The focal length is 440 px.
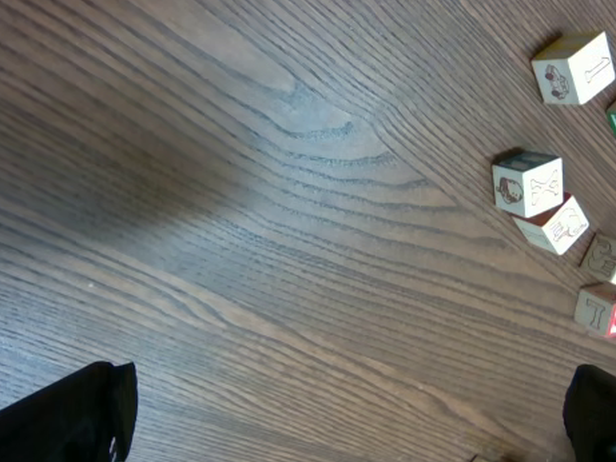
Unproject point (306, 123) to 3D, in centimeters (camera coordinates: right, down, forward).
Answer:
(0.0, -5.7, 23.2)

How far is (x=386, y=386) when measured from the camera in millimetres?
306

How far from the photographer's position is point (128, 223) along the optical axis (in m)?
0.222

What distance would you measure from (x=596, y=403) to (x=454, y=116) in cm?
21.0

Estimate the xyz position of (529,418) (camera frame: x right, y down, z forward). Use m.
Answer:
(0.196, 0.166, 0.368)

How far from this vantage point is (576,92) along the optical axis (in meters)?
0.241

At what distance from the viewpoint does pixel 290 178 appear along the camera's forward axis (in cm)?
23.9

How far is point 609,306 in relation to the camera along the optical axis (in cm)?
31.3

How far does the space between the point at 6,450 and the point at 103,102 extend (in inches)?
6.61

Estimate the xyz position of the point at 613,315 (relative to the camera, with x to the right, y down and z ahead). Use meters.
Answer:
(0.233, 0.065, 0.313)

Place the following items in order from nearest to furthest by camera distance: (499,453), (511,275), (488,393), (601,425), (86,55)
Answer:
1. (601,425)
2. (86,55)
3. (511,275)
4. (488,393)
5. (499,453)

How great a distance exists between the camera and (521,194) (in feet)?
0.836

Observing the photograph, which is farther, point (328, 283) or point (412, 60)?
point (328, 283)

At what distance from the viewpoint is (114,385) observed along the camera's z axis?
0.320 ft

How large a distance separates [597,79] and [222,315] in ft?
0.845

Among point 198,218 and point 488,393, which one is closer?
point 198,218

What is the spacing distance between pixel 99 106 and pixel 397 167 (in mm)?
158

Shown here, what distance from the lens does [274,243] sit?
248 millimetres

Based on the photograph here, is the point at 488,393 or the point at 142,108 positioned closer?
the point at 142,108

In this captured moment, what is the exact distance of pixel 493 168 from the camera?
0.891 ft

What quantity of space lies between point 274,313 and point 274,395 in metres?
0.060

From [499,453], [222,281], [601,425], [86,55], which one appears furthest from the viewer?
[499,453]
